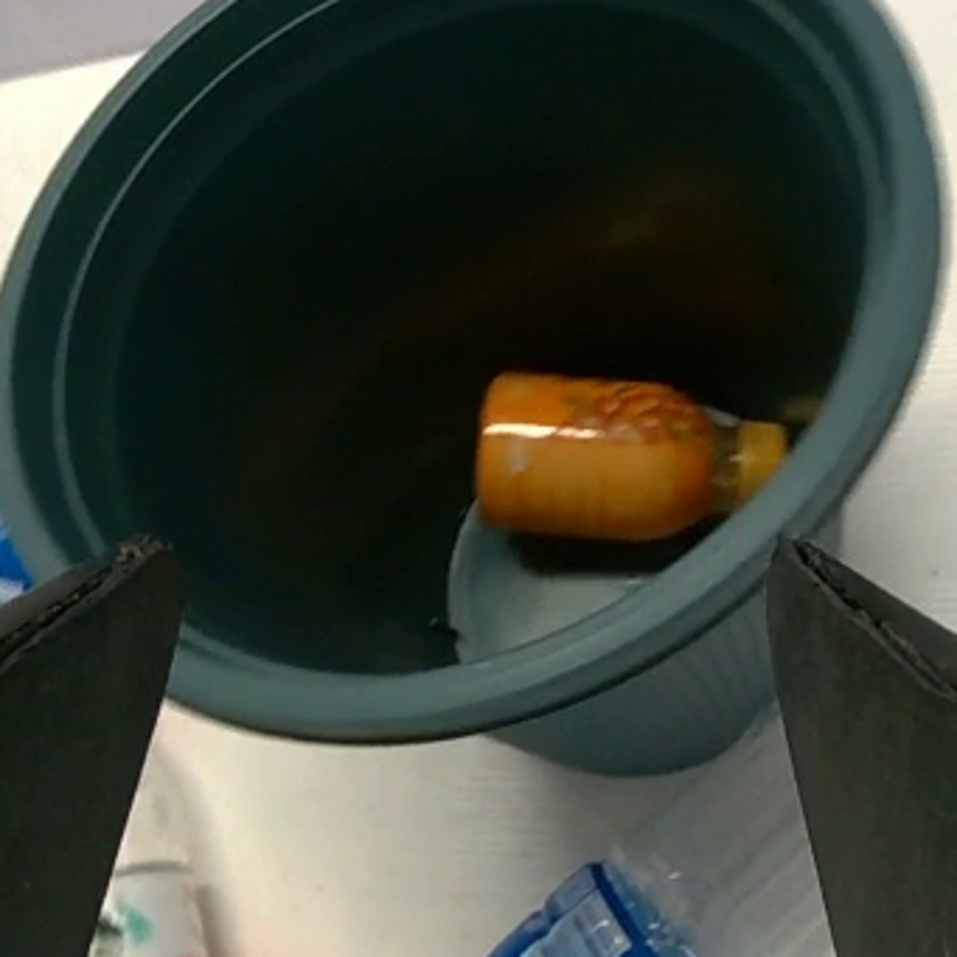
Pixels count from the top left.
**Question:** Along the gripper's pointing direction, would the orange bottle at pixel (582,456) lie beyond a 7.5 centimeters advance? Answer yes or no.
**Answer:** Yes.

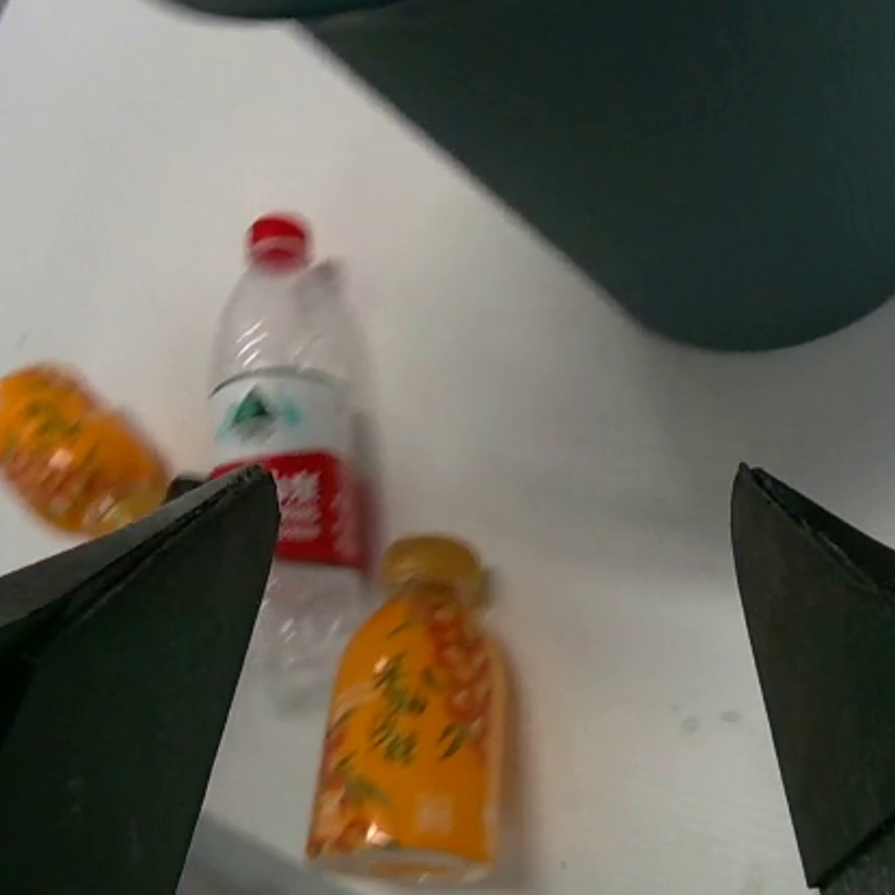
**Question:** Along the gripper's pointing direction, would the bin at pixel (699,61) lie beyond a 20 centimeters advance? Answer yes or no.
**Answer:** No.

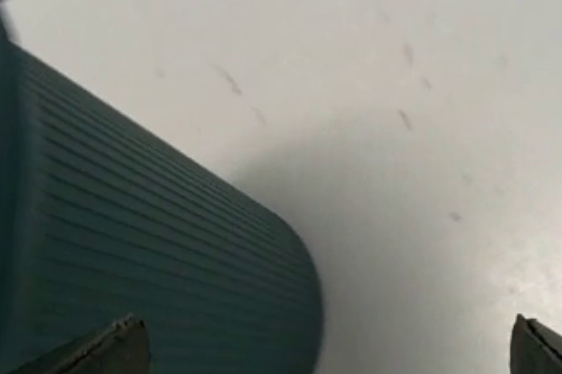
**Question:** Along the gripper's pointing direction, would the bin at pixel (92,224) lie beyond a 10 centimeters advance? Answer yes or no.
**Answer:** No.

